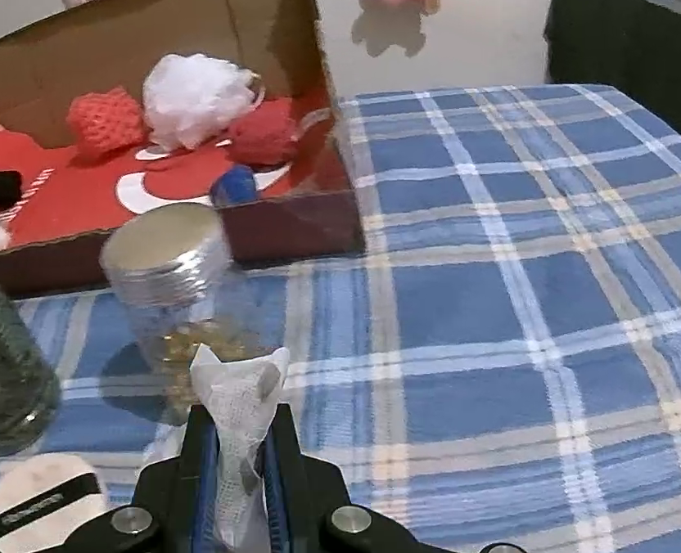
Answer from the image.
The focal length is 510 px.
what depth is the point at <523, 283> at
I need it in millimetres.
228 mm
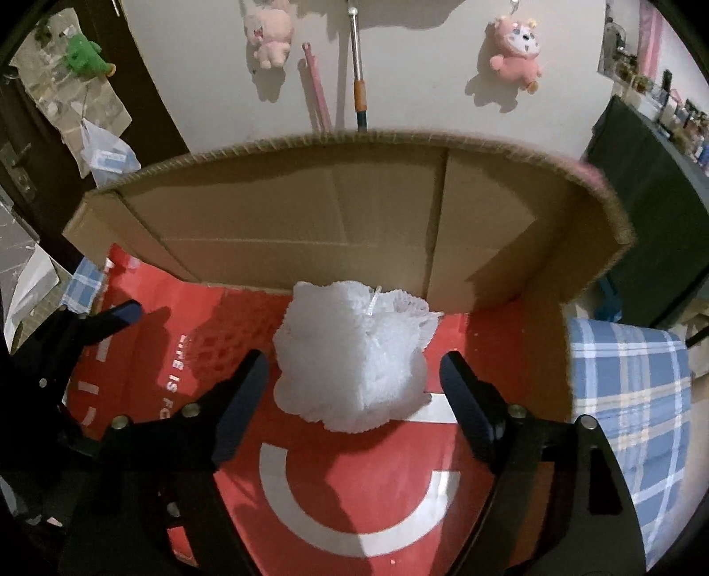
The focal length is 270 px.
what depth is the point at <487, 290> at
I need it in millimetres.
162 mm
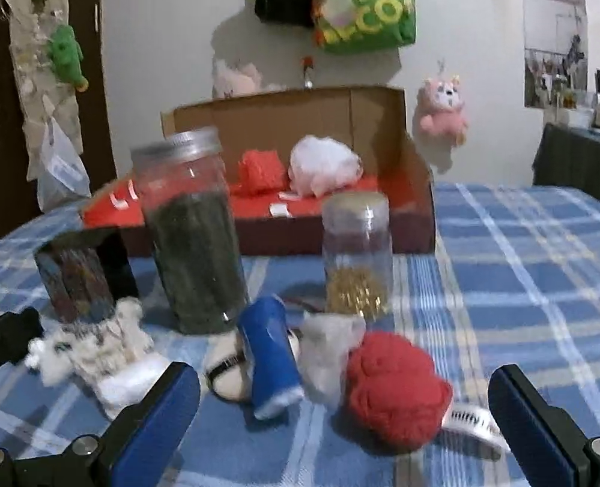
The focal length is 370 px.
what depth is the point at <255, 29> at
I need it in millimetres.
1246 mm
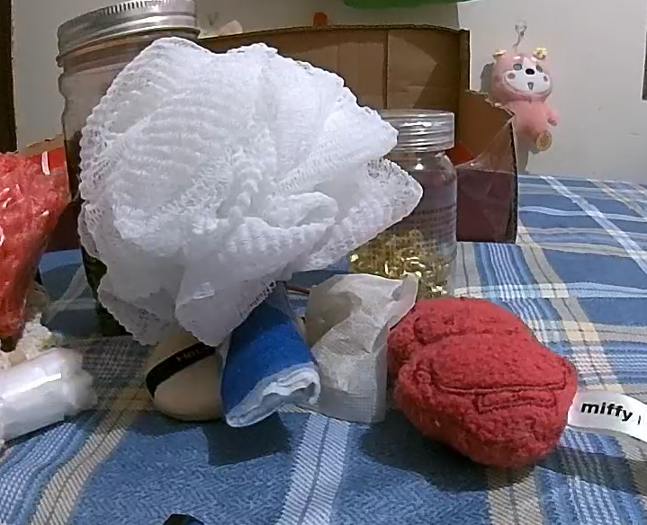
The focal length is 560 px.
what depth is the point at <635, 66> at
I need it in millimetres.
1209 mm
